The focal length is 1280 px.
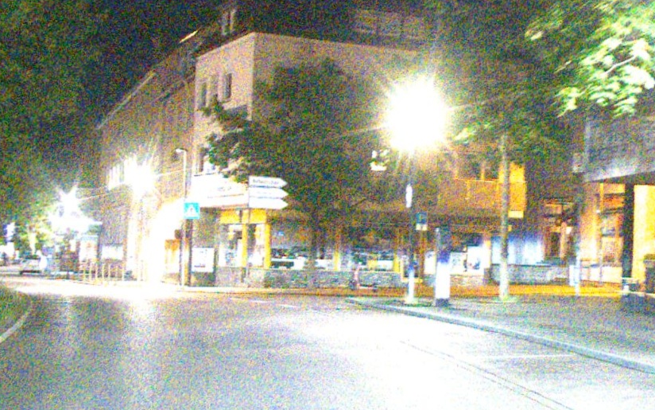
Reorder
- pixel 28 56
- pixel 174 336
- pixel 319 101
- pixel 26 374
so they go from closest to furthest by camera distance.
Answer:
pixel 26 374 < pixel 174 336 < pixel 28 56 < pixel 319 101

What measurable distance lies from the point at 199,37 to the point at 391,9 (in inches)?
706

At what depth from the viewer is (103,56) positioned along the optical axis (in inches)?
1157

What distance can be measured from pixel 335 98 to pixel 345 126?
16.4 ft

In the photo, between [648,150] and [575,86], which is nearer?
[575,86]

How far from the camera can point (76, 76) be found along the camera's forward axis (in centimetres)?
2929

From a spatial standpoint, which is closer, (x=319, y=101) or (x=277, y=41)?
(x=319, y=101)

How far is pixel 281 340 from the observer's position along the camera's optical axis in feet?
68.3

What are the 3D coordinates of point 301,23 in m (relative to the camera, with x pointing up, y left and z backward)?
(7.02, 1.02, -52.83)

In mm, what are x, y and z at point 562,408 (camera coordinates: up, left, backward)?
(-1862, -2259, -12180)

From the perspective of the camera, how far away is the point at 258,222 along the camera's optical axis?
2112 inches

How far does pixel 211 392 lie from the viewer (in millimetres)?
13601

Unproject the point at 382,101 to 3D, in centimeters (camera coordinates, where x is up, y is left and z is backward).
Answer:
(382, -214, -4985)

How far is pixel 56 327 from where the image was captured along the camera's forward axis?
23801 millimetres

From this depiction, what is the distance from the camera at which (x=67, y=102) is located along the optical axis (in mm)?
28449

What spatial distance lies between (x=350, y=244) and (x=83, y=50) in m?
26.0

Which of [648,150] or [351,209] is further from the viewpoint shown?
[351,209]

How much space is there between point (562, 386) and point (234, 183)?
40.1 m

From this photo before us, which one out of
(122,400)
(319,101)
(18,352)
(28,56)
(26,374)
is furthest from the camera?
(319,101)

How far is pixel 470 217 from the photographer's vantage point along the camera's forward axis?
5505 cm

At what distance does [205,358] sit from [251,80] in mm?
34799

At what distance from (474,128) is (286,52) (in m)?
21.2

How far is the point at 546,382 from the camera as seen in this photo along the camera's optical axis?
47.0 ft
